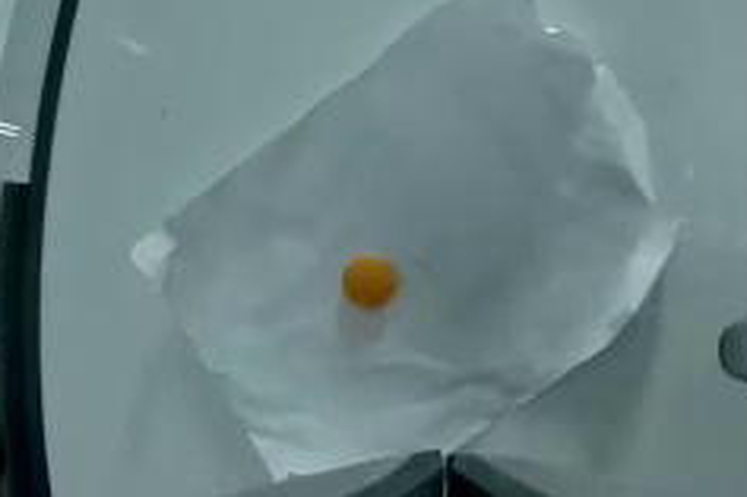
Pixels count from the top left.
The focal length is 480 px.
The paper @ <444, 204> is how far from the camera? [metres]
0.265 metres
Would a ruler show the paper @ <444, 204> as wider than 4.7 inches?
yep
